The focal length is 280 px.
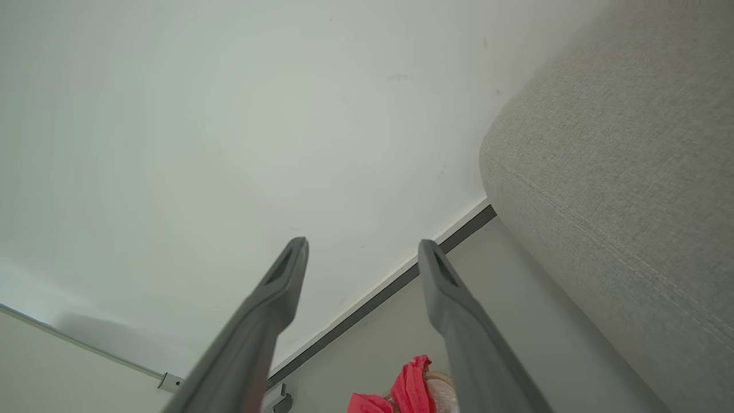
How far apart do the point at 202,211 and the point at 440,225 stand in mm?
612

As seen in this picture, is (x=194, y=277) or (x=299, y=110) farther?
(x=194, y=277)

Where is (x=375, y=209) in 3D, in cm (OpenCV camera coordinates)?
(2.6, -4.9, 72.0)

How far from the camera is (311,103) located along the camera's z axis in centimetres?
57.9

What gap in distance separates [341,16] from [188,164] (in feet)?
1.479

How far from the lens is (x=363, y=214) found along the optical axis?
72.5 cm

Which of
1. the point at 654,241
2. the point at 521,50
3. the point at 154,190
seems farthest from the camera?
the point at 154,190

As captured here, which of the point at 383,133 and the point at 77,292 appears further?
the point at 77,292

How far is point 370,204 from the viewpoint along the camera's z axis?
0.712 meters

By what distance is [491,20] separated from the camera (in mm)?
519

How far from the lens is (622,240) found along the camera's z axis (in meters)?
0.194

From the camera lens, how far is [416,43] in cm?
53.4

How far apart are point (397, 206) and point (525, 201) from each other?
1.408ft

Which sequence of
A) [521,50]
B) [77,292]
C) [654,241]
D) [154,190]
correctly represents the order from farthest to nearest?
[77,292] → [154,190] → [521,50] → [654,241]

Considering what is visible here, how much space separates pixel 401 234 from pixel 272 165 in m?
0.375

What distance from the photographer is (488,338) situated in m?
0.067

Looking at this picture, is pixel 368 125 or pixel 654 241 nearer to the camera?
pixel 654 241

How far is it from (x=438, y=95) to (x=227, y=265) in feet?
2.273

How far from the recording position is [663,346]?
0.556ft

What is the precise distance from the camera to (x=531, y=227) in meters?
0.304

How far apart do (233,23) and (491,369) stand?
0.653 m

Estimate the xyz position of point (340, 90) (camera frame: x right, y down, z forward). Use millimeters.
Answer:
(-51, -283, 569)

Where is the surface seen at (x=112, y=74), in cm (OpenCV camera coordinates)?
(-49.4, -30.1, 52.0)
